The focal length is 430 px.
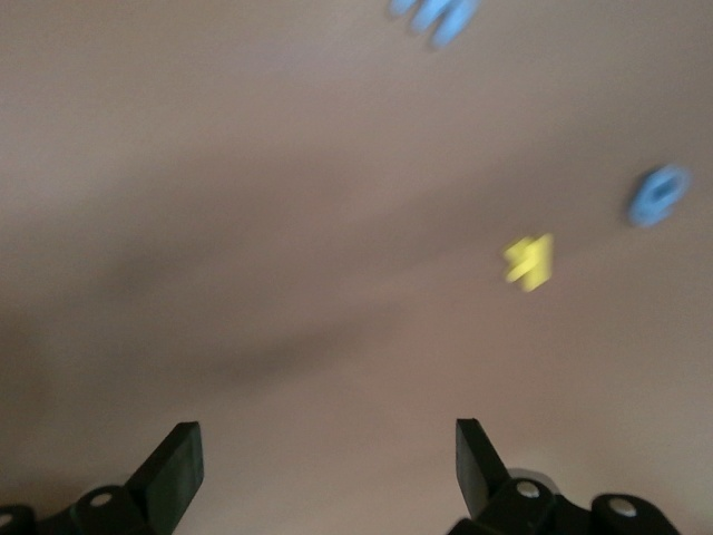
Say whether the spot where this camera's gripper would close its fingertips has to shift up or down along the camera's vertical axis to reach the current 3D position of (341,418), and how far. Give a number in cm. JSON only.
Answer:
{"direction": "down", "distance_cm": 5.2}

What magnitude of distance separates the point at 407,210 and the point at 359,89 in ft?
0.24

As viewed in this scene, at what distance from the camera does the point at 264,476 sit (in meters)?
0.34

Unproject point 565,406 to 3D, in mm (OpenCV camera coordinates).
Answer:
(163, 108, 339)

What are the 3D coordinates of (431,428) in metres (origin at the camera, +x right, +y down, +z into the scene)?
(0.056, 0.124, 0.335)

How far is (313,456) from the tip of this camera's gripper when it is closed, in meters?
0.19

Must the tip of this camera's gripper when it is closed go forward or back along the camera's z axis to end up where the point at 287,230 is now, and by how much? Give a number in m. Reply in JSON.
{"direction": "forward", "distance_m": 0.099}

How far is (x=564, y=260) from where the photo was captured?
11.33 inches

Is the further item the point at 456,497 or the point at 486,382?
the point at 456,497

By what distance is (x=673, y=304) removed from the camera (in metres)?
0.31

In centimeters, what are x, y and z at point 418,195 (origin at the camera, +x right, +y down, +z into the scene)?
(3.6, -4.5, 26.2)

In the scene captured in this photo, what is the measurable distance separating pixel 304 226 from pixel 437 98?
4.19 inches

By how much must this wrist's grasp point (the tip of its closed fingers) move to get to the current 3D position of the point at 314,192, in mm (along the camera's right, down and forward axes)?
(-16, -105, 92)

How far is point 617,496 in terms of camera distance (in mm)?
99

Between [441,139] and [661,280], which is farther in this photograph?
[661,280]

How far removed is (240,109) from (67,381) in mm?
218

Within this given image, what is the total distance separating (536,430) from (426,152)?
0.24 metres

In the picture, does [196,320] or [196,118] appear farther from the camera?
[196,320]

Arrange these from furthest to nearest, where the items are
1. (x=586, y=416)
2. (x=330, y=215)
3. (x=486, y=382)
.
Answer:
(x=586, y=416) > (x=486, y=382) > (x=330, y=215)

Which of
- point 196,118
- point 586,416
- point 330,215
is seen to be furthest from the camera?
point 586,416

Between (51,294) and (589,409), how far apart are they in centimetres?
39.6

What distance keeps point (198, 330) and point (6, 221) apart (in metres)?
0.12

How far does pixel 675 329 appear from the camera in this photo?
31.9 cm

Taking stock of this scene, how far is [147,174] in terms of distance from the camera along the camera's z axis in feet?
0.80

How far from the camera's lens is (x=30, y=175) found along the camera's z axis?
0.779 feet

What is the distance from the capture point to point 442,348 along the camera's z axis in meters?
0.31

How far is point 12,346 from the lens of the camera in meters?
0.28
